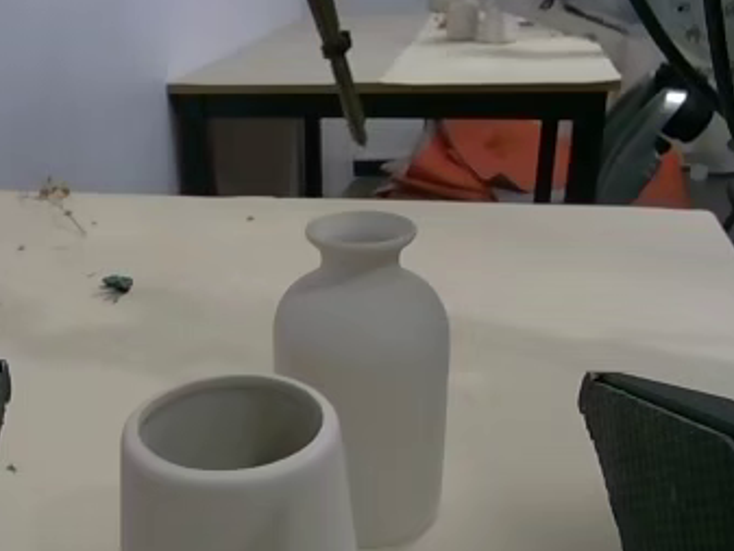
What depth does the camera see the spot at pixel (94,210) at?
88.5 cm

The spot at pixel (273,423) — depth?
24.7 cm

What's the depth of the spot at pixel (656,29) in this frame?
35.4 cm

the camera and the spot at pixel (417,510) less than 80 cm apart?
yes

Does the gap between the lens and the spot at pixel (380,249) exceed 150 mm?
yes

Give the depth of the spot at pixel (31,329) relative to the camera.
59.5 cm

